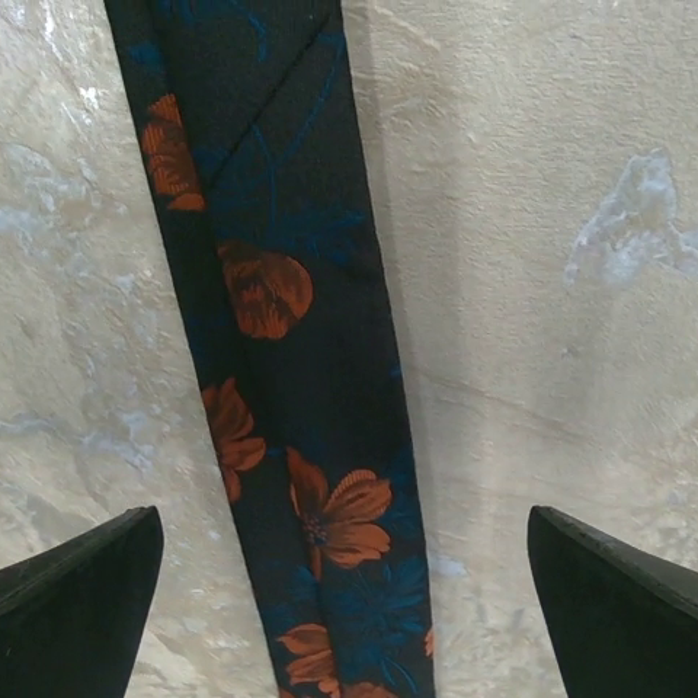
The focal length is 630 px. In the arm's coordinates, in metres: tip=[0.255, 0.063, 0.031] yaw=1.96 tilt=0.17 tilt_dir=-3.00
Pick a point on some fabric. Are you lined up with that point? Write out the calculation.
Fabric: at (231, 64)
Where the gripper would land: (339, 456)
Offset right in the image ≈ -0.019 m
Offset up in the image ≈ 0.092 m
Image right, in the arm's axes = (cos(yaw), sin(yaw)) = (cos(1.96), sin(1.96)) = (-0.379, 0.925)
Image up, in the arm's axes = (-sin(yaw), cos(yaw)) = (-0.925, -0.379)
Move = offset right × image right + offset up × image up = -0.019 × (-0.379, 0.925) + 0.092 × (-0.925, -0.379) = (-0.078, -0.052) m
New position = tip + move = (0.255, 0.063) + (-0.078, -0.052) = (0.177, 0.011) m
Distance to move = √((-0.078)² + (-0.052)²) = 0.094 m
Lined up (within 0.02 m)? 0.094 ≥ 0.02, so no
